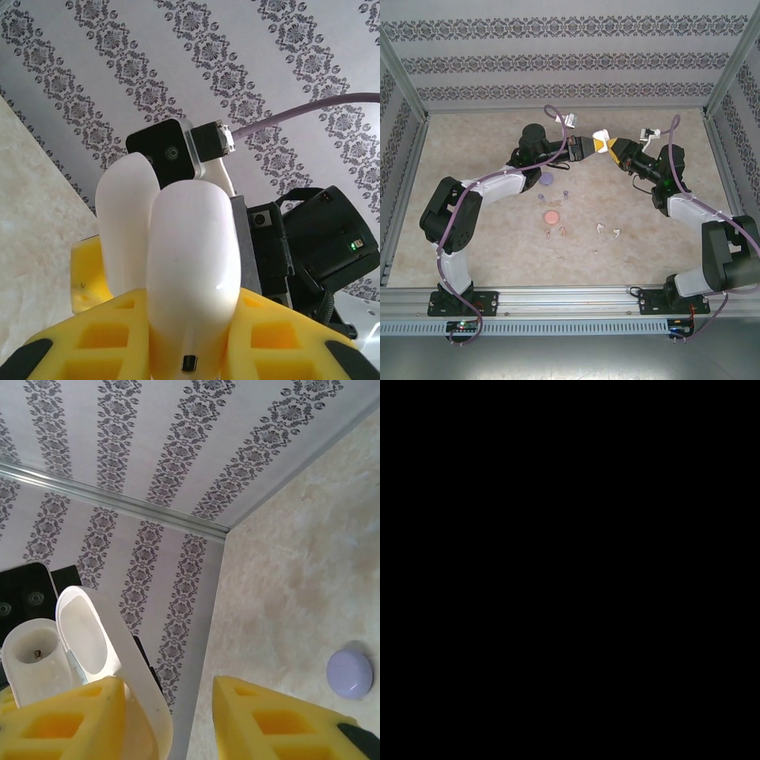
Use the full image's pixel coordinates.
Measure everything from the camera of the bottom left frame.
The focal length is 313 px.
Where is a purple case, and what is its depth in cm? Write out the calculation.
Location: (349, 670)
Edge pixels: (350, 650), (350, 698)
Apparent size = 698 - 650 = 48 px
Physical size ≈ 4.7 cm
Depth = focal length * physical size / apparent size = 313 * 4.7 / 48 = 30.6 cm
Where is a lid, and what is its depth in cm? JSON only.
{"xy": [92, 633], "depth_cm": 9.9}
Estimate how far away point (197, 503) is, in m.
0.816
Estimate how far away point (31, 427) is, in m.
0.659
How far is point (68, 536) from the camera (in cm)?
83.8
